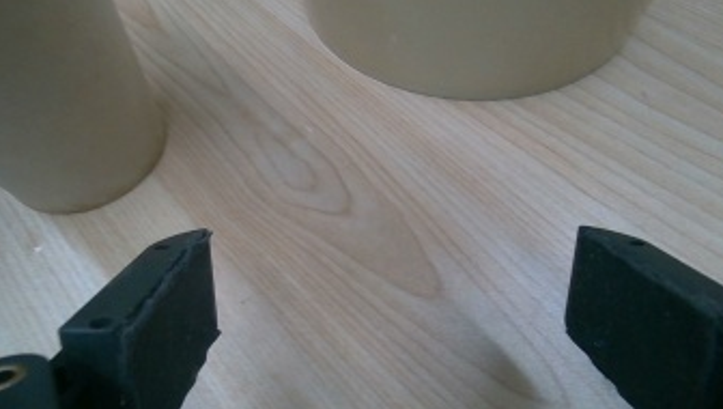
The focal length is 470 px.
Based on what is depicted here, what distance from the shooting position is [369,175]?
148 millimetres

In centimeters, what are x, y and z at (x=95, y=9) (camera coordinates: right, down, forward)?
(-6.4, -4.7, 11.2)

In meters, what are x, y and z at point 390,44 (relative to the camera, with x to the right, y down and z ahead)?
(0.009, -0.052, 0.153)

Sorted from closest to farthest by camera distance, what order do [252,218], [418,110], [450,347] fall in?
1. [450,347]
2. [252,218]
3. [418,110]

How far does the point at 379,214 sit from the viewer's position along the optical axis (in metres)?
0.141

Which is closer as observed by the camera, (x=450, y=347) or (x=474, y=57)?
(x=450, y=347)

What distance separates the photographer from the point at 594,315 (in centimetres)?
8.2

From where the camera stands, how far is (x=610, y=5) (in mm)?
142

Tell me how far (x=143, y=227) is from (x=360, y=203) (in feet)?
0.219

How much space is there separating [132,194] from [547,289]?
12.7 centimetres

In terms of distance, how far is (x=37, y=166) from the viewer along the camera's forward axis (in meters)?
0.123

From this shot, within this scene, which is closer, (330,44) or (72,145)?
(72,145)

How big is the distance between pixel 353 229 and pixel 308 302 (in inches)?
1.00

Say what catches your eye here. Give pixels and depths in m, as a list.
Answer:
- cup [22, 80]: 0.102 m
- canister [480, 22]: 0.138 m

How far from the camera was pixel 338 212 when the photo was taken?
5.56 inches

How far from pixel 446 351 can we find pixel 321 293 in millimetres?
36

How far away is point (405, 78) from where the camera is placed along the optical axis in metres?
0.162

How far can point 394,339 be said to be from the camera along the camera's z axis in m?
0.121
